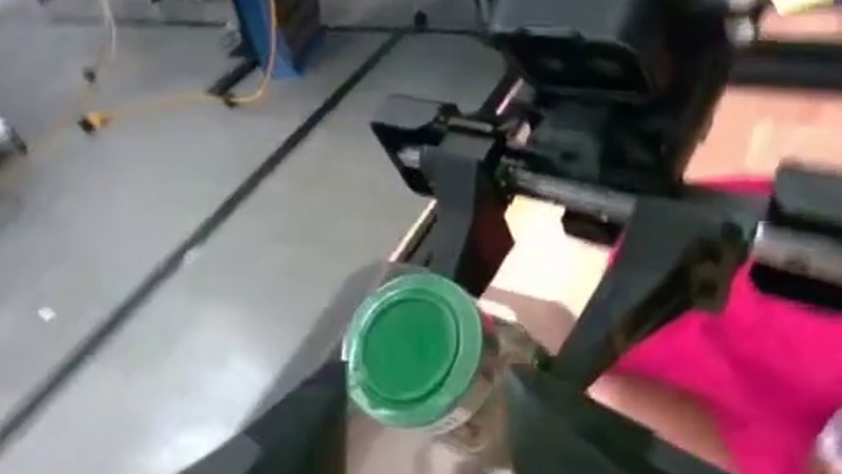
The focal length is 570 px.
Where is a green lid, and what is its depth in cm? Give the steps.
Position in the image: (413, 339)
Opposite edges: (413, 274), (413, 425)
Size in pixels = 425 − 274 = 151 px
True size ≈ 3.3 cm
Distance = focal length × true size / size in pixels = 570 × 3.3 / 151 = 12.5 cm
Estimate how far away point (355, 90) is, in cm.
256.9
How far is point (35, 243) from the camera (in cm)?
221.8
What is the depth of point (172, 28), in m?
3.601
